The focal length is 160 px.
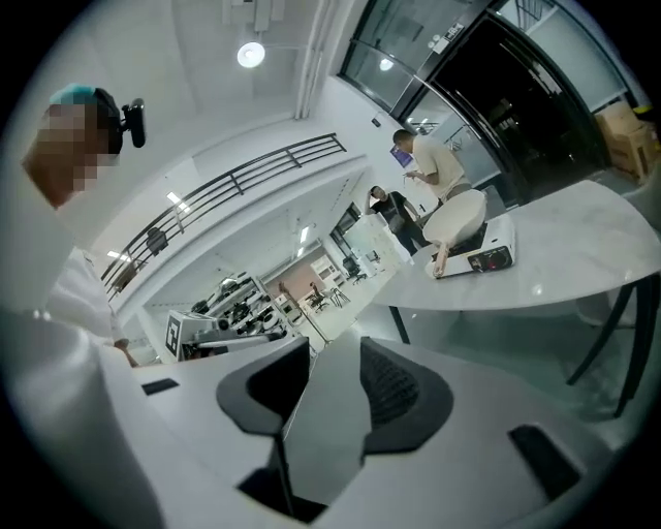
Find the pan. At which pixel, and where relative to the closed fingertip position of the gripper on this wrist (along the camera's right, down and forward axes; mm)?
(459, 220), offset (570, -243, 461)

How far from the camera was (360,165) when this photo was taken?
10.596 ft

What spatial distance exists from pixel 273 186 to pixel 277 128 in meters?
2.195

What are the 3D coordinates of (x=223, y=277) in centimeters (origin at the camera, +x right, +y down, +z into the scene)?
(-317.8, 41.0, 400.9)

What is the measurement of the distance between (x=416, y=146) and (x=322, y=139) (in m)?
3.193

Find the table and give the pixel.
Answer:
[577,257]

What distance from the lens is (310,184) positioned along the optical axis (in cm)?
282.0

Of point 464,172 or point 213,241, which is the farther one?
point 213,241

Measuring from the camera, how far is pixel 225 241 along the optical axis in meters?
2.439

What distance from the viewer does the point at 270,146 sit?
2981 mm

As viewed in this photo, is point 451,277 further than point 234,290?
No

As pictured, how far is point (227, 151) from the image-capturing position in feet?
8.938

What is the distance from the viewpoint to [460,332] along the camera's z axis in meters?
1.061

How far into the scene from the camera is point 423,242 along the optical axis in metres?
2.232

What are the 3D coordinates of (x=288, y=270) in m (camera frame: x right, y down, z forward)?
(-1.964, 0.305, 6.849)

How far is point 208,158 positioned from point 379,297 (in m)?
4.389

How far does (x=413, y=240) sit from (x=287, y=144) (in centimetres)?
349.7

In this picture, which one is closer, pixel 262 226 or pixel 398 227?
pixel 398 227

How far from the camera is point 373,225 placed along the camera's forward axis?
4.091 metres
